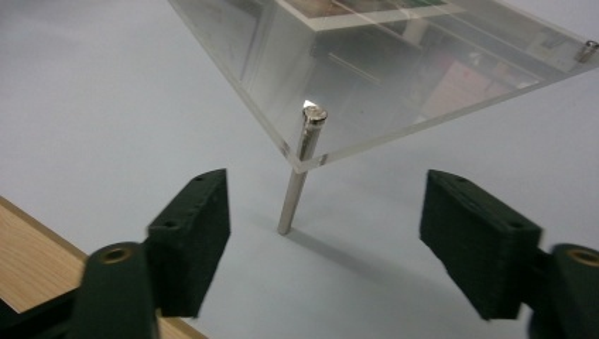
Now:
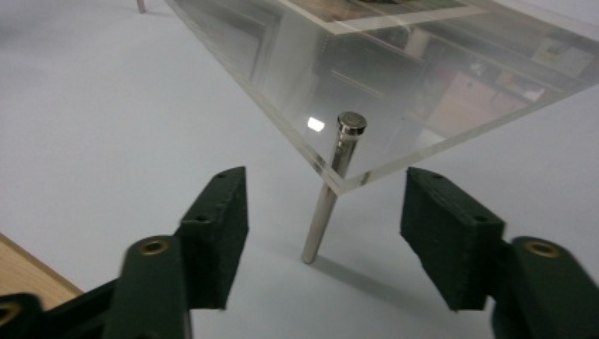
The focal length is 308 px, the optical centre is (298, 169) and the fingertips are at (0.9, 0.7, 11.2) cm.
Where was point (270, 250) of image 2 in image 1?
[246, 221]
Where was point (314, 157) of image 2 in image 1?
[281, 142]
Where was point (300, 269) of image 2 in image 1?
[275, 239]
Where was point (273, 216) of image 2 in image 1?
[253, 192]
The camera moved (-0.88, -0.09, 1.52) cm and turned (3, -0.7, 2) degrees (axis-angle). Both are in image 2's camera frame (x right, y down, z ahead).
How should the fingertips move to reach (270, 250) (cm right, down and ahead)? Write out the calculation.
Same point in image 1: (246, 221)
Lens distortion: small, but the point shifts too little to triangulate reliably
Estimated depth ~ 13.5 cm
Right of the camera = (x - centre x) * depth / focal length = (270 - 298) * 13.5 / 308 = -1.2 cm
Down from the camera = (y - centre y) * depth / focal length = (250 - 169) * 13.5 / 308 = 3.6 cm
From the fingertips = (right, down, depth) - fingertips = (-1.2, 3.6, 13.5) - (0.9, 0.7, 11.2) = (-2.1, 2.9, 2.3) cm
Between the fingers? no
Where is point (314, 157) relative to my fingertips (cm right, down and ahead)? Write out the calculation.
Same point in image 1: (281, 142)
Lens distortion: small
With the camera's turn undone = (281, 142) rotated by (-3, 0.7, -2) degrees = (284, 159)
Disparity in x = 284 - 314 = -30 px
Pixels from centre = 284 - 298 = -14 px
Depth = (focal length * move right - pixels from centre * move ahead) / disparity = (308 * (-0.88) - (-14) * 1.52) / (-30) = (-271.04 - (-21.28)) / (-30) = -249.76 / (-30) = 8.3 cm
Right of the camera = (x - centre x) * depth / focal length = (314 - 298) * 8.3 / 308 = 0.4 cm
Down from the camera = (y - centre y) * depth / focal length = (157 - 169) * 8.3 / 308 = -0.3 cm
From the fingertips = (right, down, depth) - fingertips = (0.4, -0.3, 8.3) - (0.9, 0.7, 11.2) = (-0.5, -1.0, -2.9) cm
Between the fingers? no
